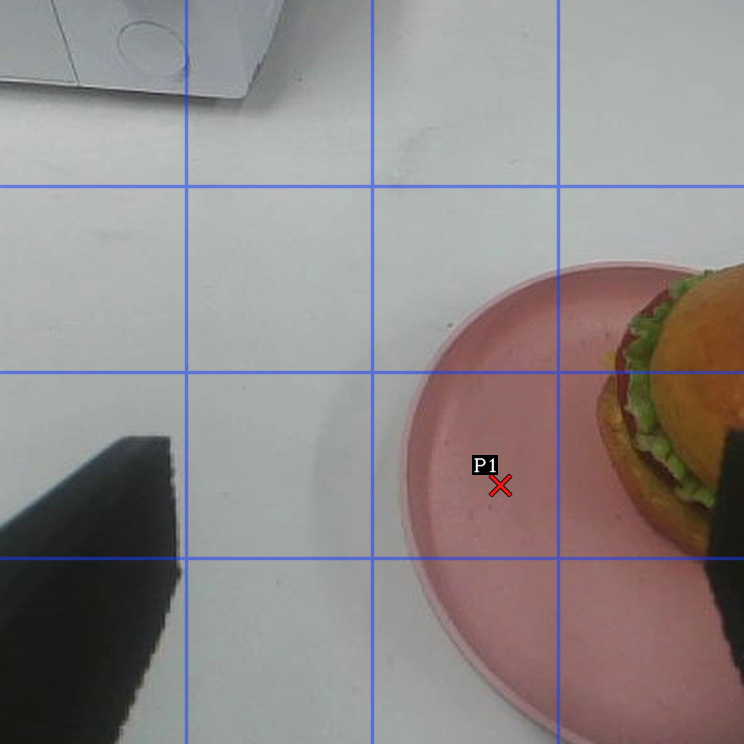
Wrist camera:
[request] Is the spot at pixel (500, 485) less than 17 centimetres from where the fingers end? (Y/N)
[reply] N
